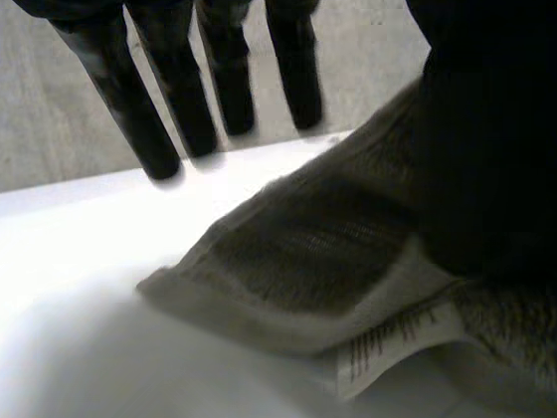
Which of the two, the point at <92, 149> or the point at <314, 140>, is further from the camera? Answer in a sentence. The point at <314, 140>, it's more distant.
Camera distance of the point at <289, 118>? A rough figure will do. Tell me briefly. About 722 mm from the camera.
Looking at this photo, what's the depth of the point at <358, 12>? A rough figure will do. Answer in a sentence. It's 772 mm away.
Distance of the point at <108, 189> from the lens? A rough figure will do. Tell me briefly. Approximately 447 mm.
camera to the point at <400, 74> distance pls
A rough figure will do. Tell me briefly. About 882 mm from the camera.
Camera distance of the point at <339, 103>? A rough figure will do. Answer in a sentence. I'd say 790 mm.
